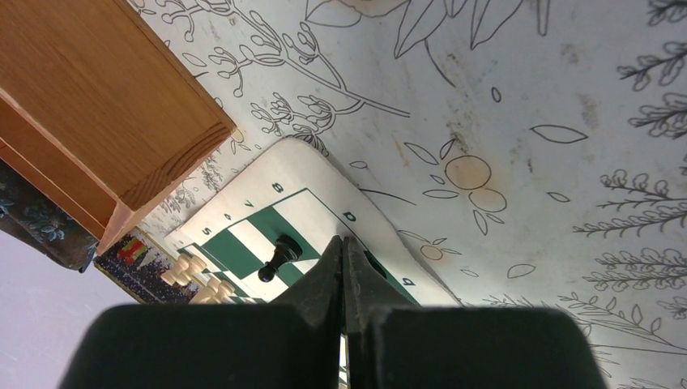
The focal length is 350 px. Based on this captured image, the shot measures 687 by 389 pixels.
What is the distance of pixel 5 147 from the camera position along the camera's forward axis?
220 mm

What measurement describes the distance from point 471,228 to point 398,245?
0.106 feet

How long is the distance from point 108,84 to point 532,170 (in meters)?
0.128

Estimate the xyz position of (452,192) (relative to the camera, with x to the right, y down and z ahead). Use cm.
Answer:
(3.0, -0.2, 10.0)

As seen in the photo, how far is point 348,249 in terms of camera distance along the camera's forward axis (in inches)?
4.74

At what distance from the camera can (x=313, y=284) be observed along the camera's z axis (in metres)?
0.089

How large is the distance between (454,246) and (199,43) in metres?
0.107

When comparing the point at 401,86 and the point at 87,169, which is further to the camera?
the point at 87,169

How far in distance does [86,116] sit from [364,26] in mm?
91

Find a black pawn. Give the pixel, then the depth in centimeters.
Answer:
(278, 257), 17.9 centimeters

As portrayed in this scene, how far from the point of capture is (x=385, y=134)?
0.098 m

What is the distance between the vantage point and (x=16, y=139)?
163 millimetres

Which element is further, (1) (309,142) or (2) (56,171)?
(2) (56,171)

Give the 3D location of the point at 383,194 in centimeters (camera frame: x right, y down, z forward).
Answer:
(1.2, -0.2, 11.7)

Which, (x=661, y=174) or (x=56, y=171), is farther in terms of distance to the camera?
(x=56, y=171)

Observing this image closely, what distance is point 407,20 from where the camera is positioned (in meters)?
0.073

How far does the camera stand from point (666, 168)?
2.57 inches

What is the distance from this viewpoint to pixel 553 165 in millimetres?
77
